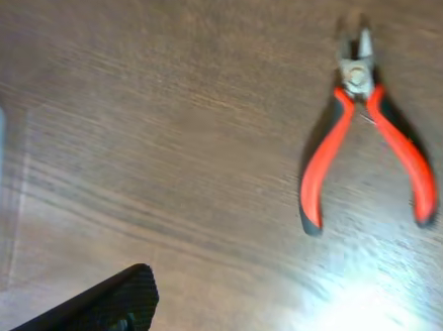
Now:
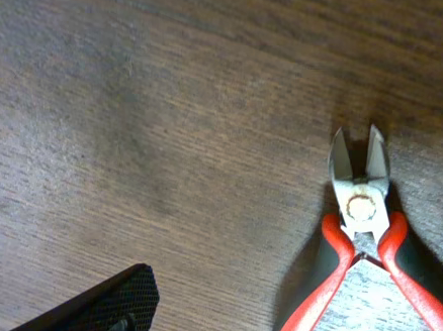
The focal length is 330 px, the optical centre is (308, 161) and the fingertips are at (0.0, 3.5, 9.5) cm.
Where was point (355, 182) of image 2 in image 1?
[353, 59]
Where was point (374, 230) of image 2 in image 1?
[366, 92]
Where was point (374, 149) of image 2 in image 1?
[365, 40]
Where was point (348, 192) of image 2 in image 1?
[349, 66]
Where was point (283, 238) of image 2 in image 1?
[308, 109]
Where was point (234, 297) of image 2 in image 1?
[273, 158]
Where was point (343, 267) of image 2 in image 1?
[347, 115]
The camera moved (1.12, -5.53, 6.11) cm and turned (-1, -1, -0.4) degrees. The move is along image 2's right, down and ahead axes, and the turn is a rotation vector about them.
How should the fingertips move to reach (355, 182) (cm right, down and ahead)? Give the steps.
In image 1: (353, 59)
Lens distortion: small
Corrected for the turn = (353, 59) rotated by (1, 1, 0.4) degrees = (360, 53)
Disparity in y = 53 − 182 = -129 px
Pixels from centre = 53 − 161 = -108 px
Depth = (focal length × move down − pixels from centre × move ahead) ÷ disparity = (330 × (-5.53) − (-108) × 6.11) ÷ (-129) = (-1824.9 − (-659.88)) ÷ (-129) = -1165.02 ÷ (-129) = 9.0 cm
Right of the camera = (x − centre x) × depth ÷ focal length = (355 − 308) × 9.0 ÷ 330 = 1.3 cm
Down from the camera = (y − centre y) × depth ÷ focal length = (182 − 161) × 9.0 ÷ 330 = 0.6 cm
From the fingertips = (right, down, depth) − fingertips = (1.3, 0.6, 9.0) − (0.0, 3.5, 9.5) = (1.3, -2.9, -0.5) cm
Would the fingertips close on that exact spot? no
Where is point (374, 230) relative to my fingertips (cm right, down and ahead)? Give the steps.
In image 1: (366, 92)
Lens distortion: small
Corrected for the turn = (366, 92) rotated by (1, 1, 0.4) degrees = (373, 86)
Disparity in y = 86 − 230 = -144 px
Pixels from centre = 86 − 161 = -75 px
Depth = (focal length × move down − pixels from centre × move ahead) ÷ disparity = (330 × (-5.53) − (-75) × 6.11) ÷ (-144) = (-1824.9 − (-458.25)) ÷ (-144) = -1366.65 ÷ (-144) = 9.5 cm
Right of the camera = (x − centre x) × depth ÷ focal length = (374 − 308) × 9.5 ÷ 330 = 1.9 cm
Down from the camera = (y − centre y) × depth ÷ focal length = (230 − 161) × 9.5 ÷ 330 = 2.0 cm
From the fingertips = (right, down, depth) − fingertips = (1.9, 2.0, 9.5) − (0.0, 3.5, 9.5) = (1.9, -1.5, 0.0) cm
Would the fingertips close on that exact spot? maybe
